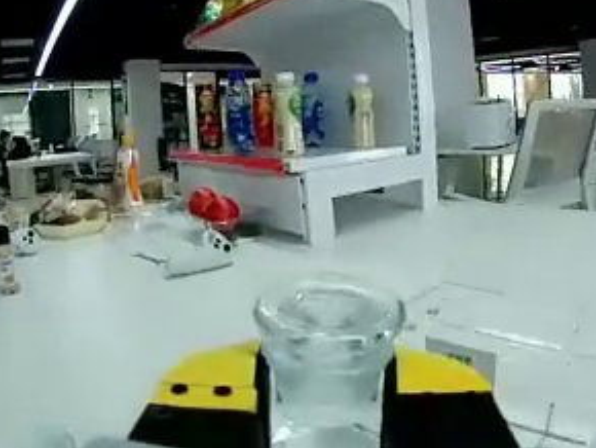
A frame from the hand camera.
Q1. Estimate depth: pixel (x=194, y=200). Round it. Don't use digits.
A1. ninety-four centimetres

Q2. What depth would a depth sensor at the camera report for pixel (x=436, y=54)? Round it. Don't use digits.
A2. two hundred eighty-five centimetres

Q3. Is pixel (x=498, y=138) or pixel (x=590, y=112) the nearer one?
A3. pixel (x=590, y=112)

Q4. Is pixel (x=321, y=124) more remote from the camera than pixel (x=128, y=266)? Answer yes or no.
A4. yes

Q5. Report the point-to-point distance between pixel (x=436, y=54) and pixel (x=296, y=317). Round it. Don't use digits.
A5. three hundred seventeen centimetres

Q6. How far does pixel (x=321, y=124) sit from pixel (x=498, y=138)? Round it. Don't use digits.
A6. one hundred seventy centimetres

